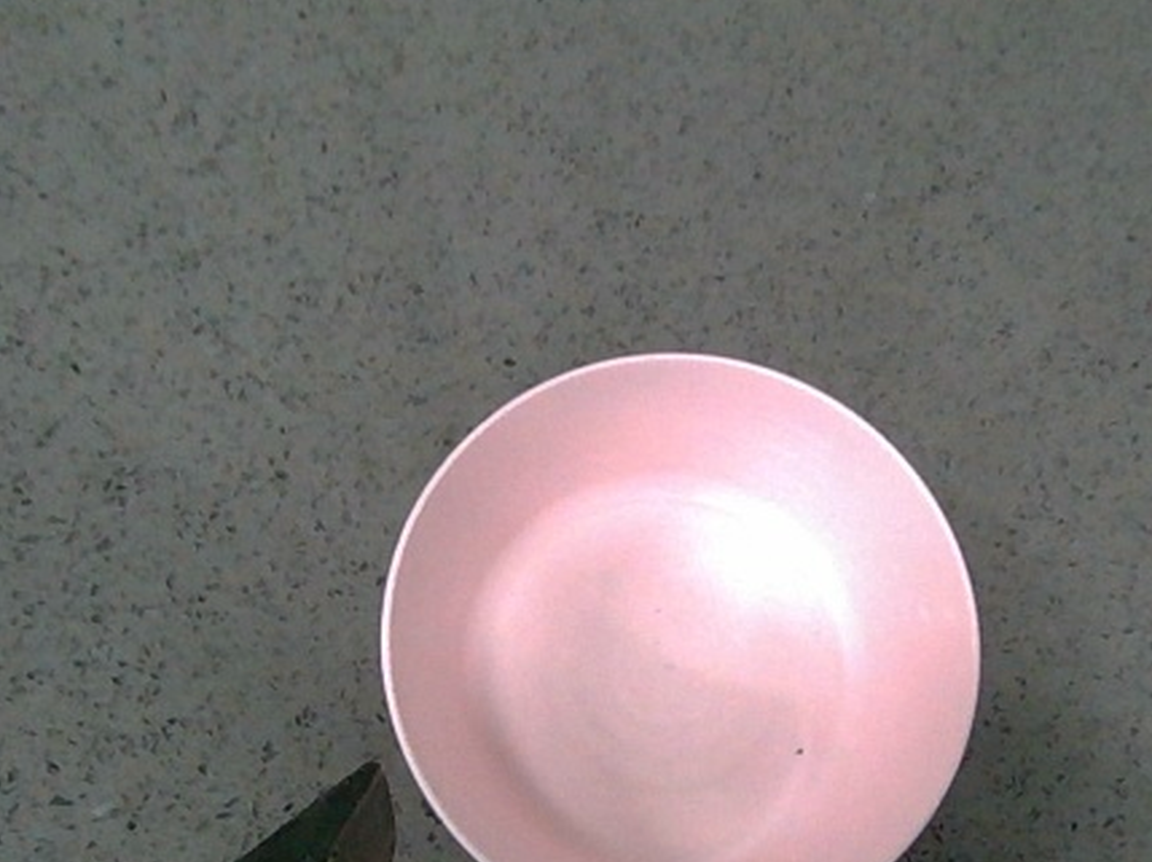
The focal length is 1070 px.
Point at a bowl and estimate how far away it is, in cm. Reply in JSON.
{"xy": [672, 648], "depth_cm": 25.7}
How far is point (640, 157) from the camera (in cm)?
29.8
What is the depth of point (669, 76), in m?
0.308
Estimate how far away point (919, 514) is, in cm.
23.4
